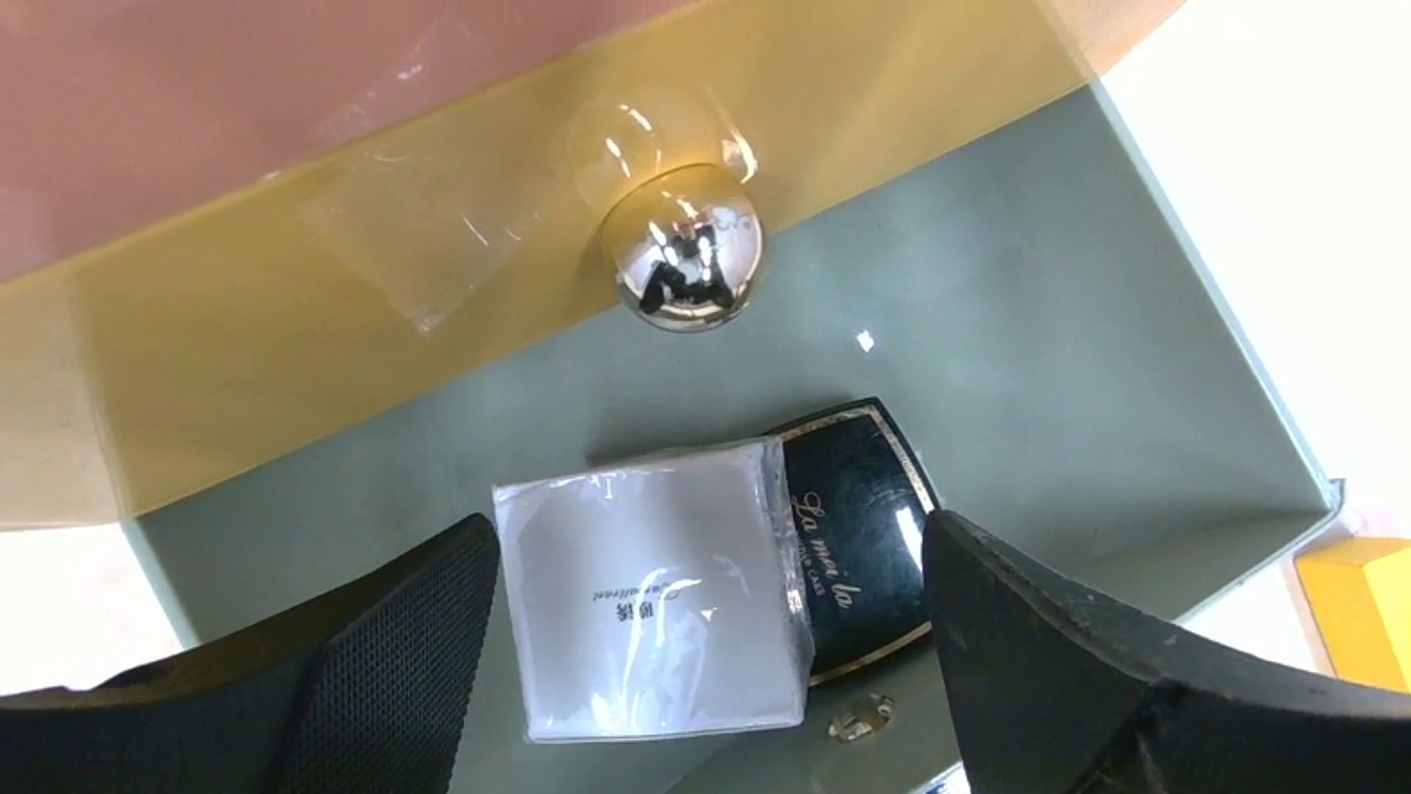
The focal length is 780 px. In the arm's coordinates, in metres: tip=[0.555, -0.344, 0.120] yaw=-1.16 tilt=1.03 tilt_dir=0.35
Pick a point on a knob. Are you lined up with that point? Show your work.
Knob: pixel (683, 237)
Where the gripper would land if it went straight down: (708, 531)
Gap right in the image ≈ -0.008 m
Gap up in the image ≈ 0.036 m
Image right, in the arm's axes = (cos(yaw), sin(yaw)) = (cos(-1.16), sin(-1.16)) = (0.399, -0.917)
Image up, in the arm's axes = (-sin(yaw), cos(yaw)) = (0.917, 0.399)
Move = gap right × image right + gap up × image up = -0.008 × (0.399, -0.917) + 0.036 × (0.917, 0.399) = (0.030, 0.022) m
New position = tip + move = (0.555, -0.344) + (0.030, 0.022) = (0.585, -0.322) m
Length of the move = √(0.030² + 0.022²) = 0.037 m
Lined up (within 0.02 m)? 0.037 ≥ 0.02, so no
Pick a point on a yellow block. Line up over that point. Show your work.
Yellow block: pixel (1374, 578)
Where the gripper would land if it went straight down: (708, 531)
Gap right in the image ≈ 0.208 m
Gap up in the image ≈ -0.012 m
Image right, in the arm's axes = (cos(yaw), sin(yaw)) = (cos(-1.16), sin(-1.16)) = (0.399, -0.917)
Image up, in the arm's axes = (-sin(yaw), cos(yaw)) = (0.917, 0.399)
Move = gap right × image right + gap up × image up = 0.208 × (0.399, -0.917) + (-0.012) × (0.917, 0.399) = (0.072, -0.196) m
New position = tip + move = (0.555, -0.344) + (0.072, -0.196) = (0.627, -0.540) m
Length of the move = √(0.072² + (-0.196)²) = 0.209 m
Lined up already (within 0.02 m)? 0.209 ≥ 0.02, so no
